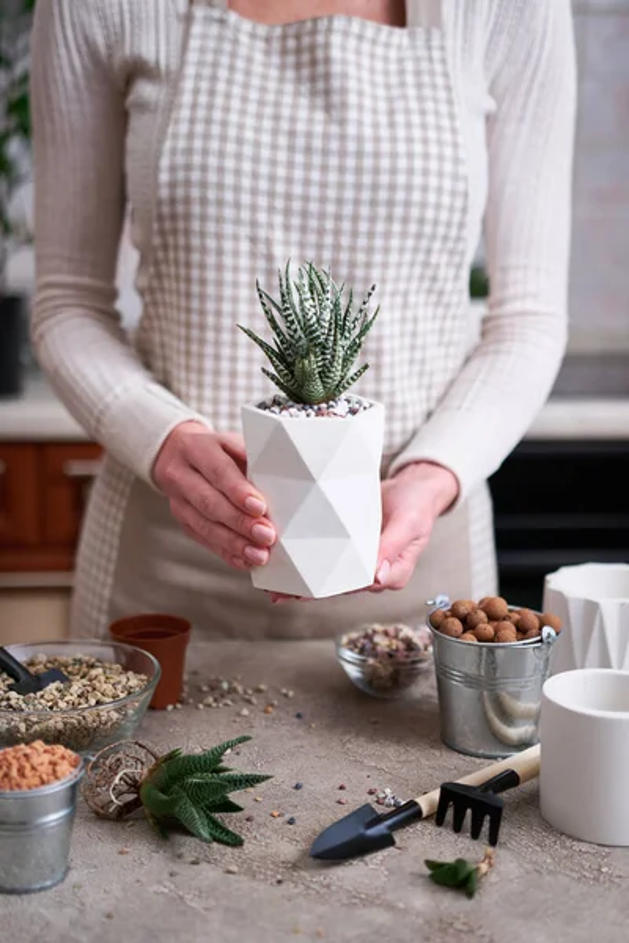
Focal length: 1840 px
Q1. How far should the jaws open to grab the small metal bucket at (489, 692)? Give it in m. Tell me briefly.
A1. About 0.07 m, judging by the image.

Q2. How far should the jaws open to grab the glass bowl at (386, 667)? Give it in m. Tell me briefly.
A2. About 0.06 m, judging by the image.

Q3. Need depth of the glass bowl at (386, 667) from the camera. Give it in m. Tell me briefly.
A3. Looks like 1.30 m.

